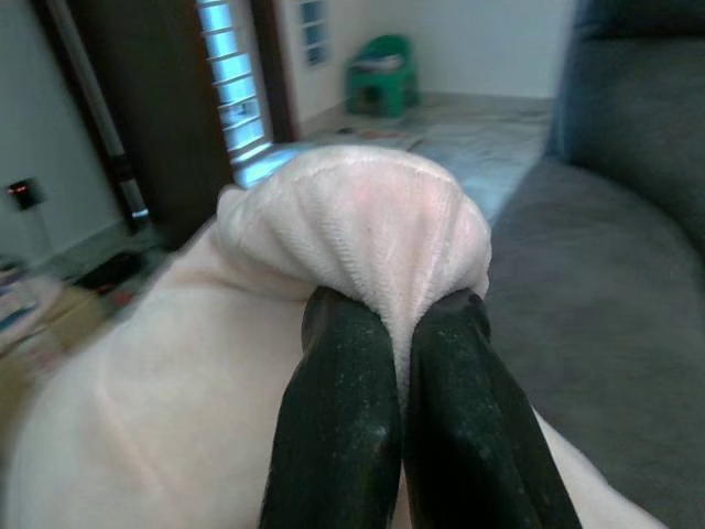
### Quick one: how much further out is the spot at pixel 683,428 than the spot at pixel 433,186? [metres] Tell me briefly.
by 0.231 m

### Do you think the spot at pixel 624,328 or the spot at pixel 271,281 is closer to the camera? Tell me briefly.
The closer one is the spot at pixel 271,281.

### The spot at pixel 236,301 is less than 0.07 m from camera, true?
no

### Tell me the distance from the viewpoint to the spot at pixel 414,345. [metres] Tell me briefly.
It's about 0.068 m away.

